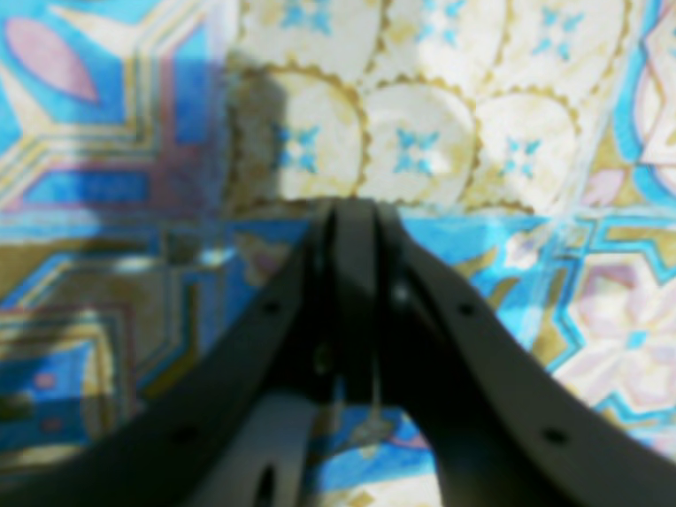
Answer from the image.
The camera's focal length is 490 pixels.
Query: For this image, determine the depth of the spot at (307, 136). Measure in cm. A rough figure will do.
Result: 11 centimeters
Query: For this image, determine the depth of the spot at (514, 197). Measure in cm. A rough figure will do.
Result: 12 centimeters
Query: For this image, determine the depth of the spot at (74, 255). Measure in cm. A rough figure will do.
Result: 10 centimeters
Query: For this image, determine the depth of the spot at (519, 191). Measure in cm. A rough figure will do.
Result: 12 centimeters
